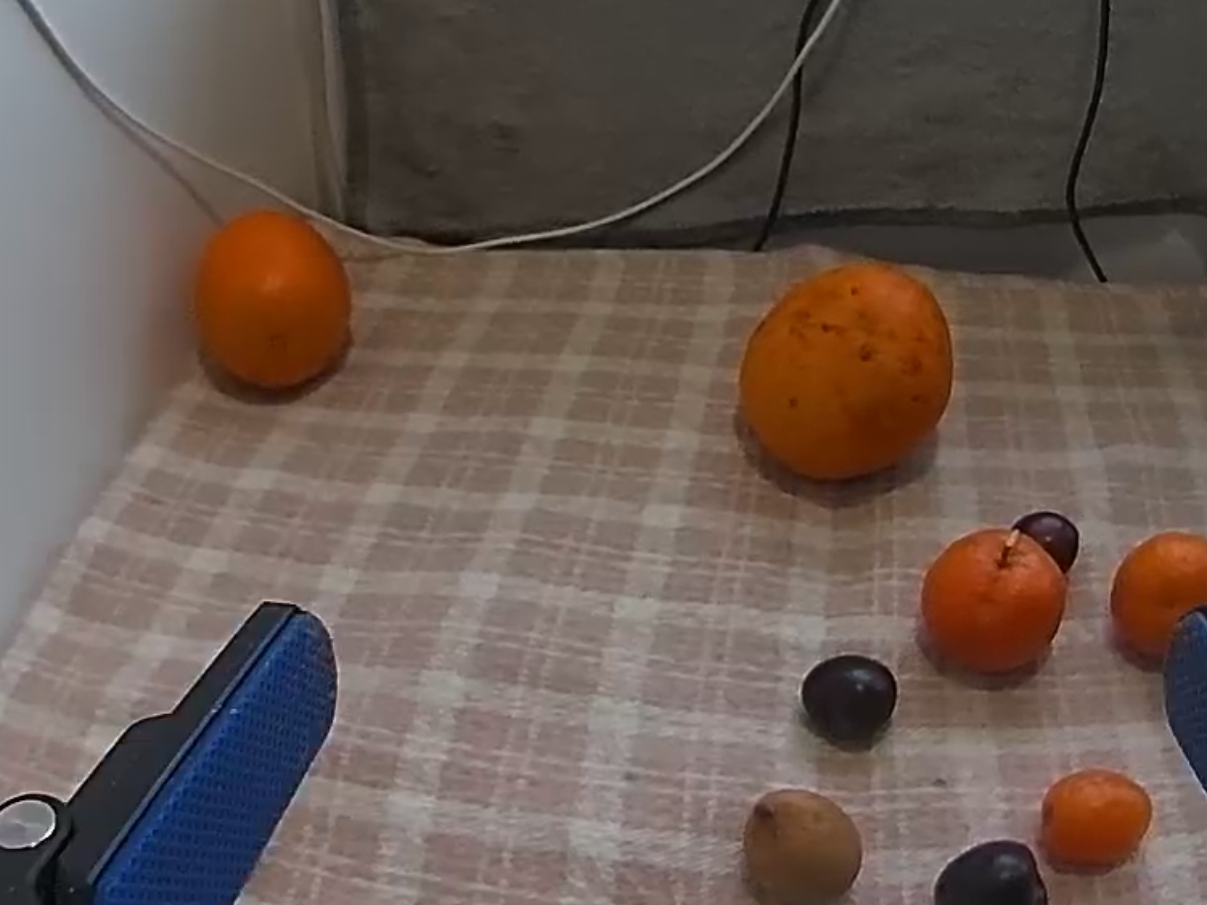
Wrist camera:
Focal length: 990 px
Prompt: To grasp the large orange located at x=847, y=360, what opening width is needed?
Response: 71 mm

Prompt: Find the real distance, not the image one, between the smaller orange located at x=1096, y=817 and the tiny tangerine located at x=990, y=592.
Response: 70 mm

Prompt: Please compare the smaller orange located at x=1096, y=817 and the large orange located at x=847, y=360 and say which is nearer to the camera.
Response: The smaller orange

